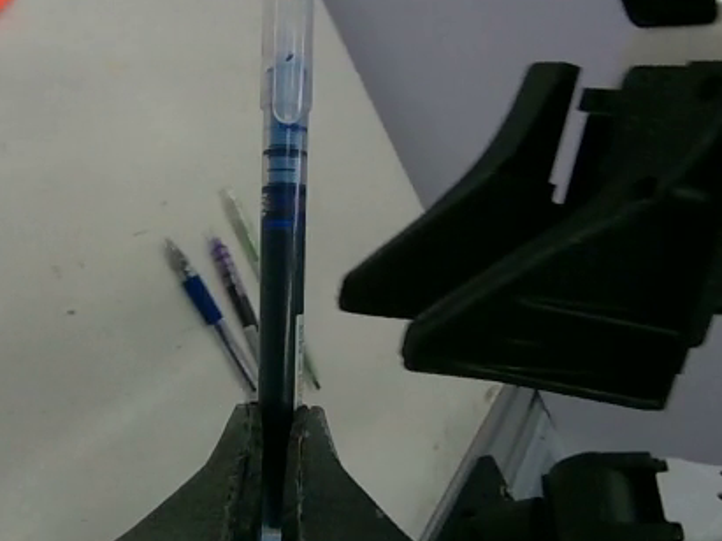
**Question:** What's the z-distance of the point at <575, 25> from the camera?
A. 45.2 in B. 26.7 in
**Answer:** B

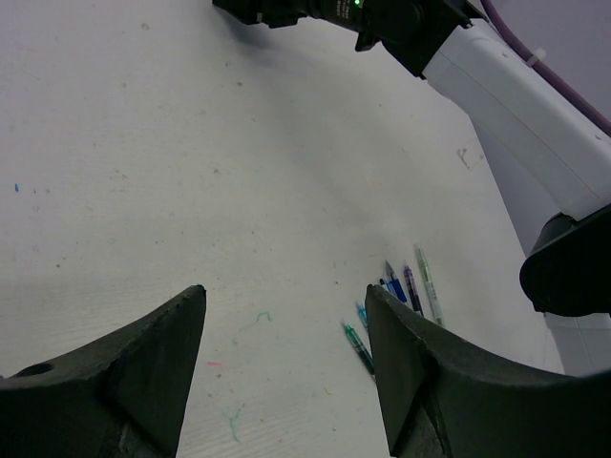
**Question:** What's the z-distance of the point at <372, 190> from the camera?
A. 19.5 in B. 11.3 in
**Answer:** A

